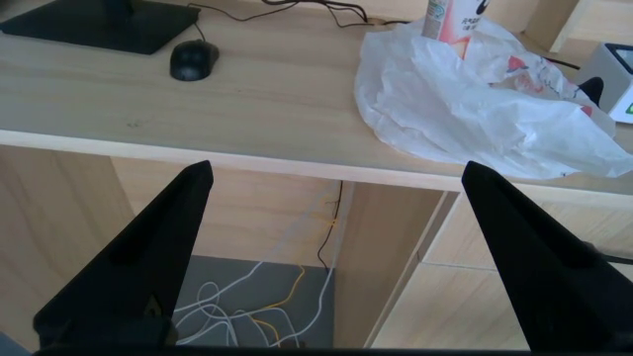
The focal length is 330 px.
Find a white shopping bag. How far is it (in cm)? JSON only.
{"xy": [475, 94], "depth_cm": 25.5}
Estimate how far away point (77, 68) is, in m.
0.398
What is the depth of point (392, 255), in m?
0.517
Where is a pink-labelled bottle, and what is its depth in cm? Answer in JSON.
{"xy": [450, 18], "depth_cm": 34.5}
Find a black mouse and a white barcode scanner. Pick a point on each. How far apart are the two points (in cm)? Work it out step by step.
Black mouse: at (193, 60), depth ≈ 39.9 cm
White barcode scanner: at (617, 84), depth ≈ 41.3 cm
Difference across the image ≈ 53.5 cm
Depth difference = 41.3 - 39.9 = 1.4 cm
Distance = √(difference across the image² + depth difference²) = √(53.5² + 1.4²) = 53.5 cm
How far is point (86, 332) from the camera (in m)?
0.064
